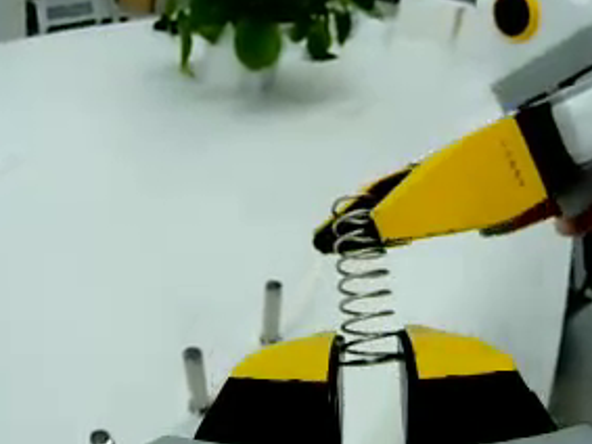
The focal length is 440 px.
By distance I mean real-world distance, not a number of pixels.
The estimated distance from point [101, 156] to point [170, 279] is 23.5 cm.
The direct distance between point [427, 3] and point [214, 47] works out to 104.8 cm.
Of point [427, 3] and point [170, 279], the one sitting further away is point [427, 3].
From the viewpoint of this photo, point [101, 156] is 51.3 cm away.
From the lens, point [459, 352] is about 9.4 cm away.
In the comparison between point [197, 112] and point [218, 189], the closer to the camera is point [218, 189].
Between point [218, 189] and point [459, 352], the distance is 41.9 cm.
